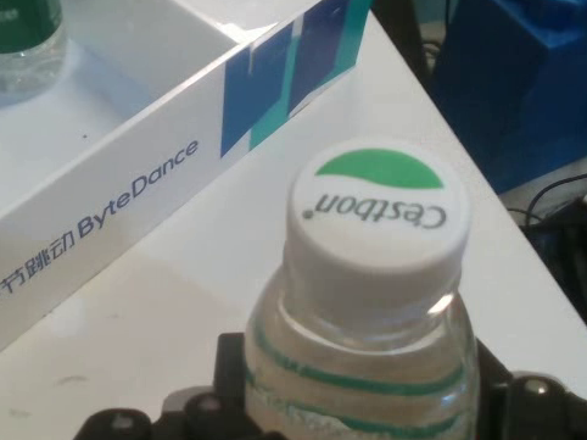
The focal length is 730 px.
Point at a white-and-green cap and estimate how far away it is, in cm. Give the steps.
Location: (379, 210)
Edges: (368, 328), (385, 138)
Size in pixels = √((385 − 368)² + (328 − 138)²) = 191 px
Physical size ≈ 3.9 cm
Depth = focal length × physical size ÷ size in pixels = 730 × 3.9 ÷ 191 = 14.9 cm
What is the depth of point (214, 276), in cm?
35.5
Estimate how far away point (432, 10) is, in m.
1.305
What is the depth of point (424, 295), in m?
0.136
